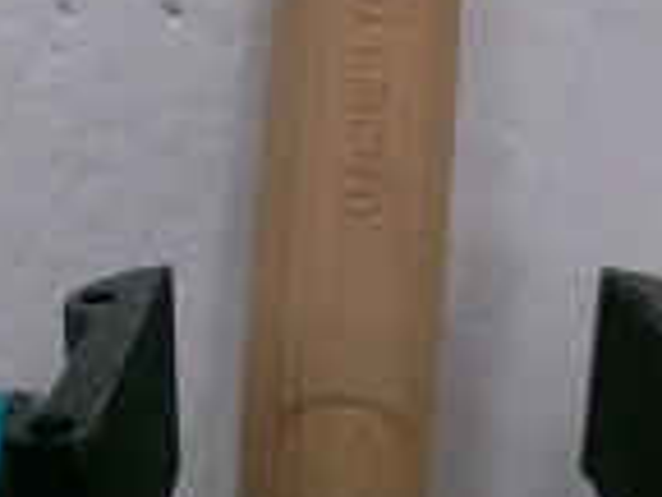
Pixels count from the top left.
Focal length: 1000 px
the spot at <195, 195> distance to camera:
132 millimetres
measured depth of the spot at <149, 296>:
93 millimetres
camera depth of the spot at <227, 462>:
125 millimetres
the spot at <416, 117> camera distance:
124 millimetres
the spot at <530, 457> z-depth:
129 millimetres
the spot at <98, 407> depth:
74 millimetres
